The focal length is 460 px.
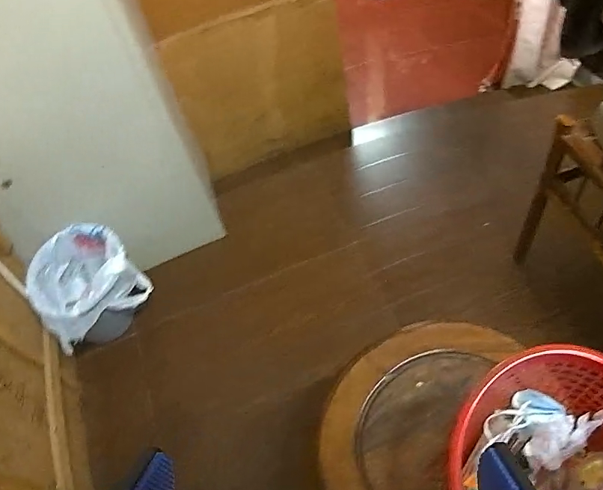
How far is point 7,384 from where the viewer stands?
728 millimetres

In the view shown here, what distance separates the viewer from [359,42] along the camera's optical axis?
2214mm

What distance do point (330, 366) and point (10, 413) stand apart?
68.3 centimetres

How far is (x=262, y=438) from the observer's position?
0.908m

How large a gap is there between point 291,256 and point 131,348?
47.8 cm

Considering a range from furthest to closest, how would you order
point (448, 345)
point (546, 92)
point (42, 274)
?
point (546, 92), point (42, 274), point (448, 345)

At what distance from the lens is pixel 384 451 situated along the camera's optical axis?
19.31 inches

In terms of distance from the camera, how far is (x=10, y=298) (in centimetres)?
85.6

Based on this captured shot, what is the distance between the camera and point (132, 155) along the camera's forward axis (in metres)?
0.964

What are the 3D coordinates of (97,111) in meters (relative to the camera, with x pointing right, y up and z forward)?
(-0.412, 0.286, 0.850)

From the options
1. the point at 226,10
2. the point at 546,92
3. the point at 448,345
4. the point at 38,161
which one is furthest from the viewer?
the point at 546,92

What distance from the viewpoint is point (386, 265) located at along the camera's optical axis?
44.63 inches

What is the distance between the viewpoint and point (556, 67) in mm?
1609

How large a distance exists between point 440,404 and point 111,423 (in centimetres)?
81.8

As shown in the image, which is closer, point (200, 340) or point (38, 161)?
point (38, 161)

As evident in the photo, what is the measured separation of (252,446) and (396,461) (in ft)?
1.648

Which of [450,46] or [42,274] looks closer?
[42,274]

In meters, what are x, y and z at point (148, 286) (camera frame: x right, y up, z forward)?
(-0.377, -0.093, 1.087)

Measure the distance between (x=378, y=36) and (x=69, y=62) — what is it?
6.132 ft

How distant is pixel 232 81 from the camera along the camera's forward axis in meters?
1.343

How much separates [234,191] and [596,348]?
1099 millimetres

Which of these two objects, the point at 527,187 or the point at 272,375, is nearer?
the point at 272,375

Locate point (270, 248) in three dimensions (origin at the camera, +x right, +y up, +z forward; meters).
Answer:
(-0.082, -0.009, 1.227)
